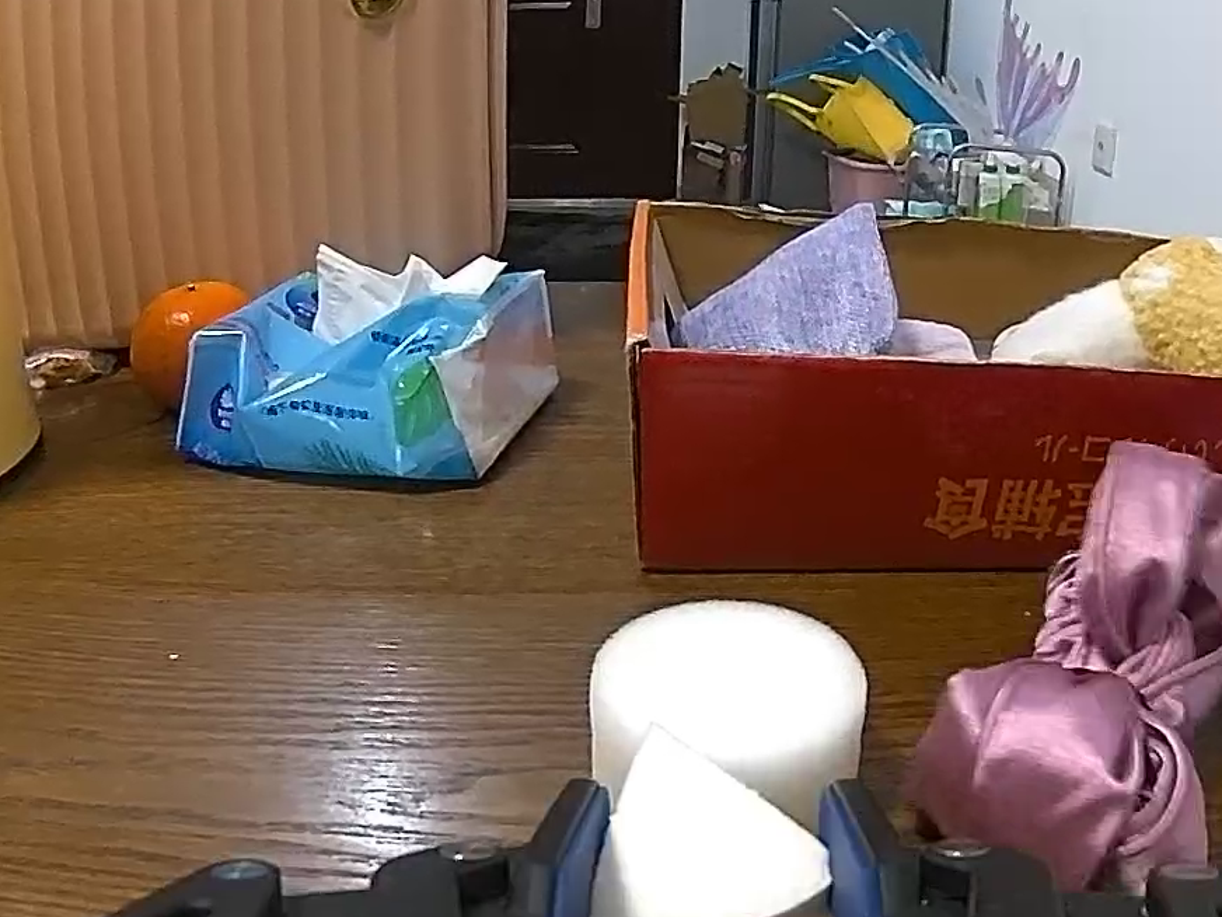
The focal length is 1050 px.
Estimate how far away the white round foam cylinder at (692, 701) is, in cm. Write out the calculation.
Physical span: about 5.7 cm
Endpoints: (591, 685), (862, 730)
Apparent span = sqrt((862 - 591)^2 + (730 - 685)^2) = 275 px
Distance from the camera = focal length * physical span / apparent span = 1050 * 5.7 / 275 = 21.8 cm
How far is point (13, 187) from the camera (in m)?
0.421
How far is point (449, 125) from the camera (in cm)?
44.6
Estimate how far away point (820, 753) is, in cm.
20.4
